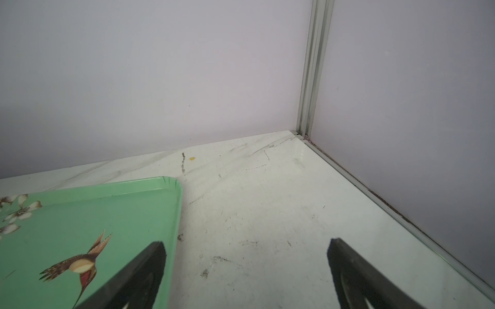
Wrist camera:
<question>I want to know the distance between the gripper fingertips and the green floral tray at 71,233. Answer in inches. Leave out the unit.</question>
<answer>10.2</answer>
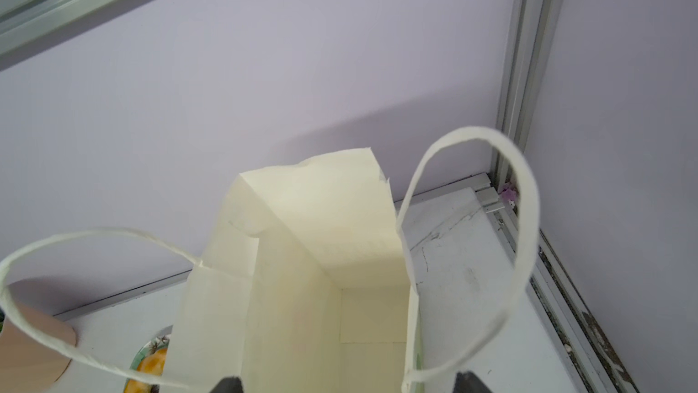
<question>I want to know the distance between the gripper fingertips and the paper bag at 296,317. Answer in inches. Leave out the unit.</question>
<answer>9.3</answer>
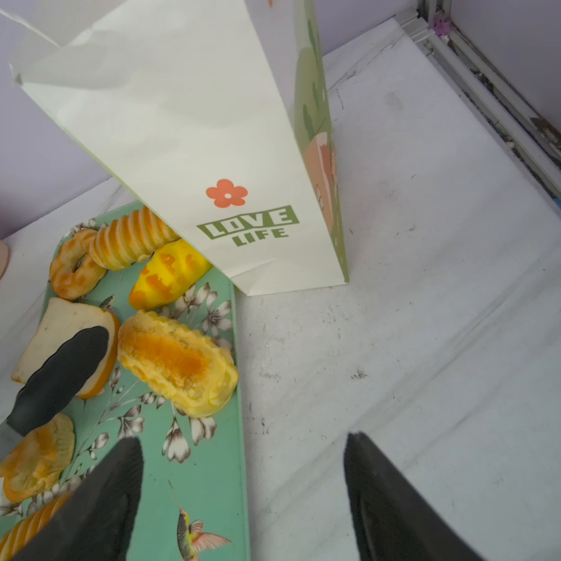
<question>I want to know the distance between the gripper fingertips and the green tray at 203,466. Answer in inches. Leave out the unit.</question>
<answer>9.4</answer>
